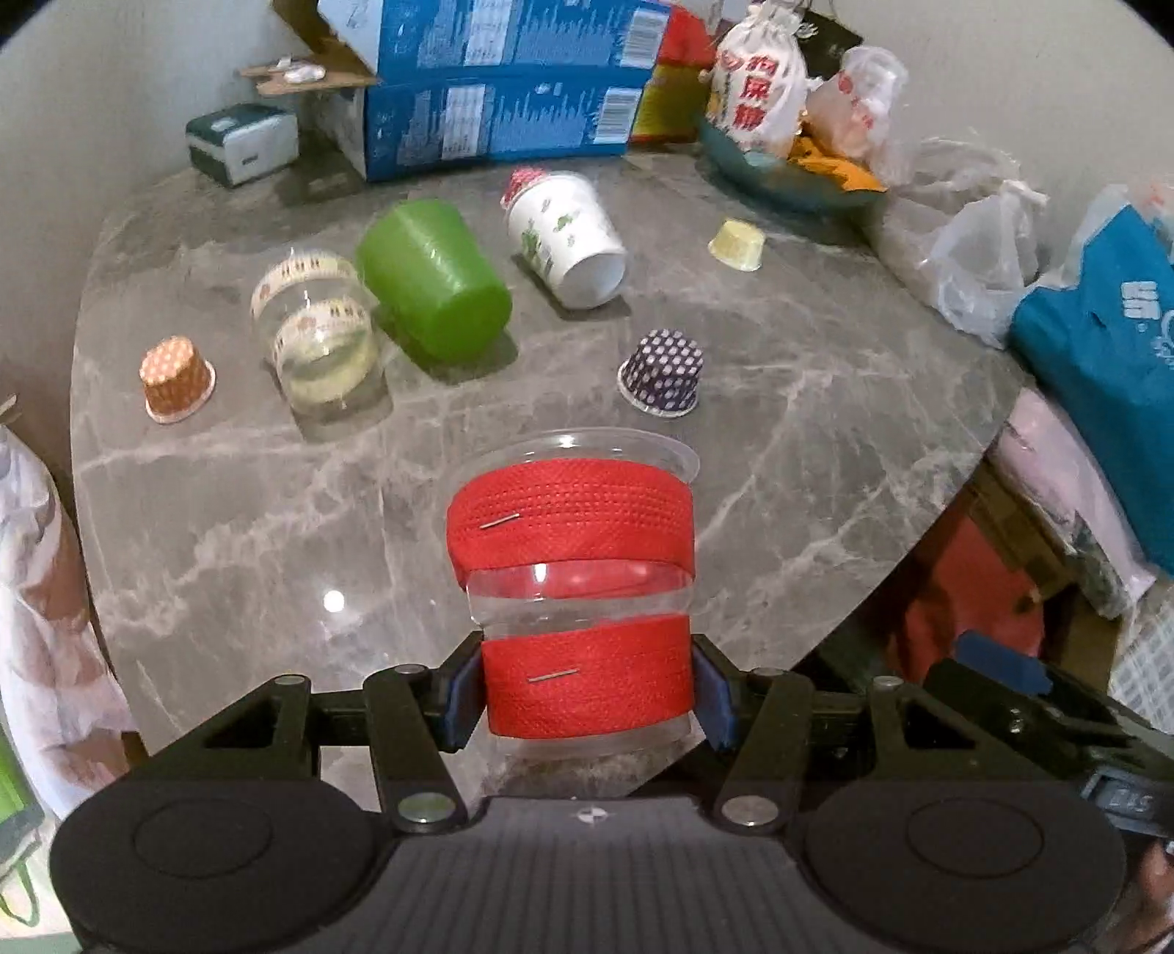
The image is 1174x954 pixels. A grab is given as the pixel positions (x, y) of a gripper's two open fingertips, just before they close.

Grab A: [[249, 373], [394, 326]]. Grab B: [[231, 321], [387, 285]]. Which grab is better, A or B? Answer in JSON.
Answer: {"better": "A", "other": "blocked"}

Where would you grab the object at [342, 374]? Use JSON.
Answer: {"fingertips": [[254, 370], [392, 313]]}

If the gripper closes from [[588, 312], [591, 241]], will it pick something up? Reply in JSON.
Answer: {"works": false, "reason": "finger_hits_object"}

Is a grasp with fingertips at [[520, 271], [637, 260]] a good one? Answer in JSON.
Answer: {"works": true}

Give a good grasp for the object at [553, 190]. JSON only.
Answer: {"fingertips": [[500, 238], [621, 230]]}

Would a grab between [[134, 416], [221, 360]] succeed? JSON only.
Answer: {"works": true}

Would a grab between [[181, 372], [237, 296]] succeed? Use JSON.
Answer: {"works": false, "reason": "finger_hits_object"}

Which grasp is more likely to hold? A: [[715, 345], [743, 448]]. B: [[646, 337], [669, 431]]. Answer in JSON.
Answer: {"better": "B", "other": "misses"}

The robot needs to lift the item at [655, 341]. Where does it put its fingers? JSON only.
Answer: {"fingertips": [[608, 360], [711, 402]]}

